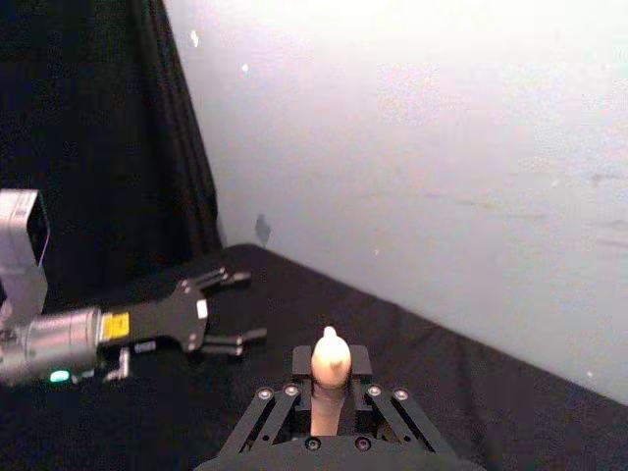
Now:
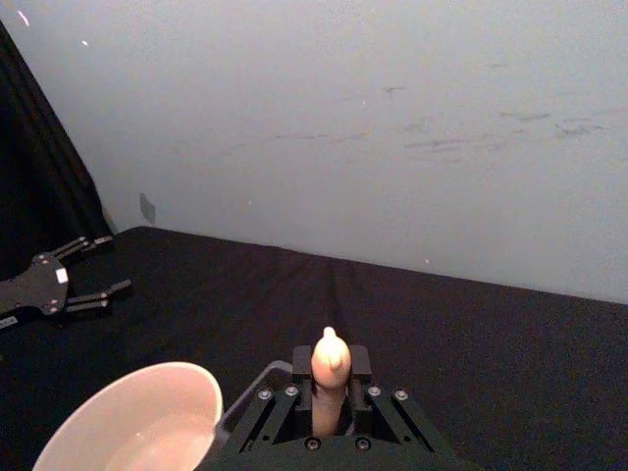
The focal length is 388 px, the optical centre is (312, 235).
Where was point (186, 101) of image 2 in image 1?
[335, 140]
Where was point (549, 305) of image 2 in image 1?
out of view
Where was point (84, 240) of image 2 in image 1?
[224, 273]
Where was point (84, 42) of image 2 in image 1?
[245, 66]
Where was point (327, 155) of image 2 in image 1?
[487, 227]
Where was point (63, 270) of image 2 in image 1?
[203, 303]
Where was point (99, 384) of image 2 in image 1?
[208, 419]
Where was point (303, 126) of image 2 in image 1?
[466, 191]
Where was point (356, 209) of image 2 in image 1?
[509, 292]
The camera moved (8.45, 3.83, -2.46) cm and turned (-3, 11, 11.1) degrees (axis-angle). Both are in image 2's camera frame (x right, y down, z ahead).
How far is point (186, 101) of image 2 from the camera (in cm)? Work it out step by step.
In image 1: (335, 140)
Lens distortion: small
Corrected for the turn = (335, 140) rotated by (3, -11, -11.1) degrees = (239, 122)
Disparity in x = 239 − 186 = 53 px
Pixels from centre = 239 − 312 = -73 px
Depth = (focal length × move right − pixels from centre × move ahead) / disparity = (388 × 8.45 − (-73) × (-2.46)) / 53 = (3278.6 − 179.58) / 53 = 3099.02 / 53 = 58.5 cm
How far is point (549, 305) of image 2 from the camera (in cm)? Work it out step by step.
In image 1: out of view, so can't triangulate
Depth ≈ 37.1 cm
